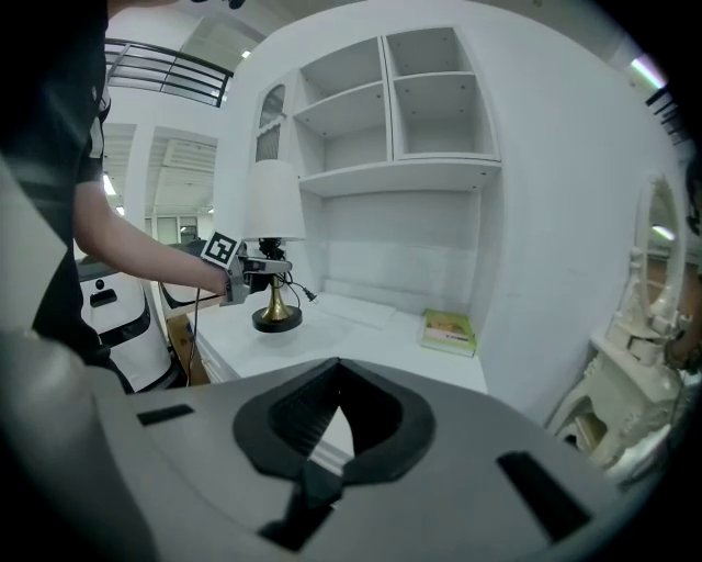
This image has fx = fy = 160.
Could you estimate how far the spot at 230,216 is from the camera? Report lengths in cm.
121.3 centimetres.
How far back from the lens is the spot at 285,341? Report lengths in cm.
44.3 centimetres.
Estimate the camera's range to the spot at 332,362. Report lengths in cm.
9.8 centimetres.
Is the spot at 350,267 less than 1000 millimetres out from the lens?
Yes.
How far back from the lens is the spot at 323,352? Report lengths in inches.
16.2 inches.
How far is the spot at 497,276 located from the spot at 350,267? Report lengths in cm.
59.1 centimetres.
